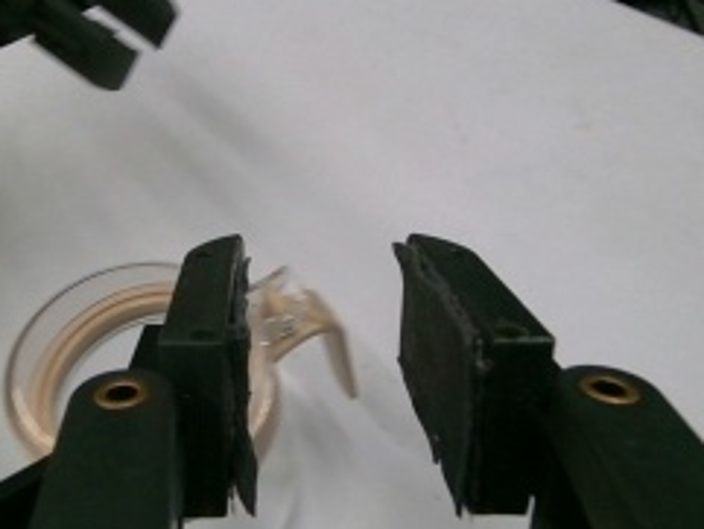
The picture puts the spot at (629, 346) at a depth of 30 cm.
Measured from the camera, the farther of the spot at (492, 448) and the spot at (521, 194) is the spot at (521, 194).
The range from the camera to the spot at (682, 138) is 38 cm.
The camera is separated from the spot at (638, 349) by 30 cm.
